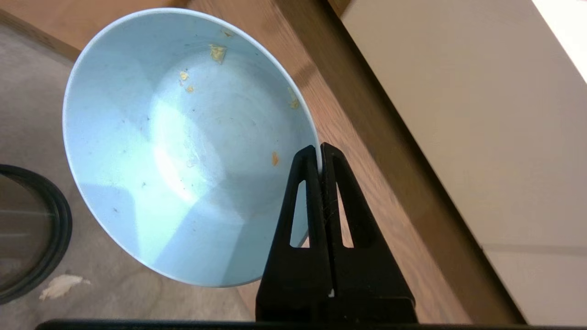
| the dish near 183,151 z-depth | 18.0 cm |
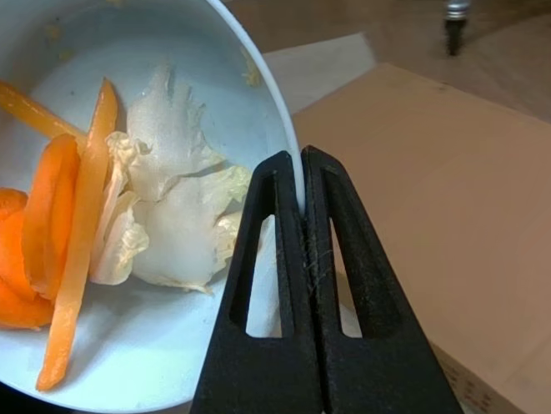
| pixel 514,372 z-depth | 58.9 cm |
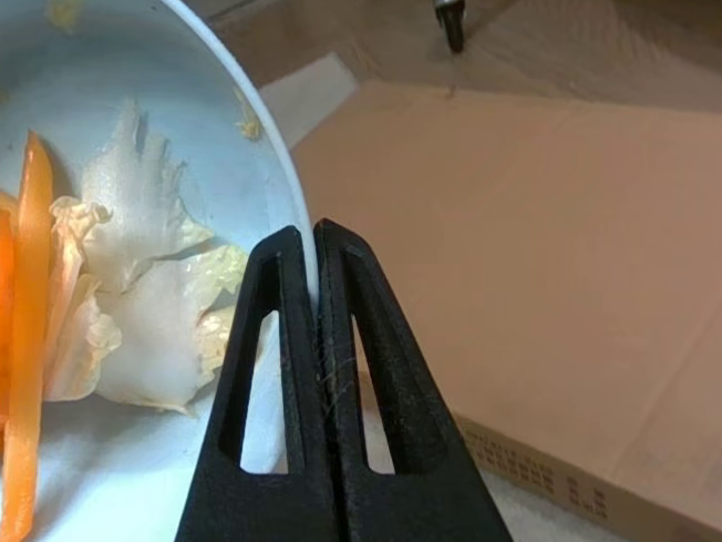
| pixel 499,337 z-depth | 67.7 cm |
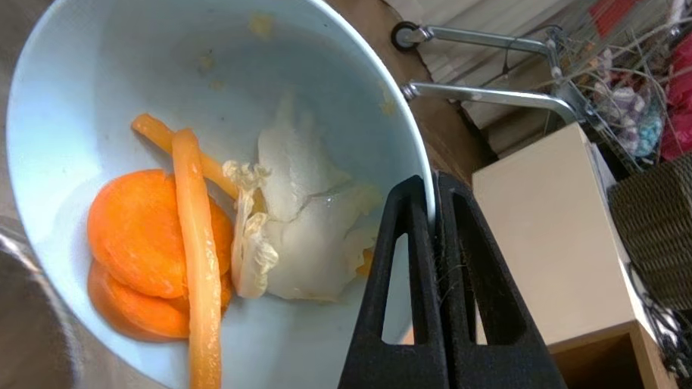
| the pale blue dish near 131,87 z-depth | 15.6 cm |
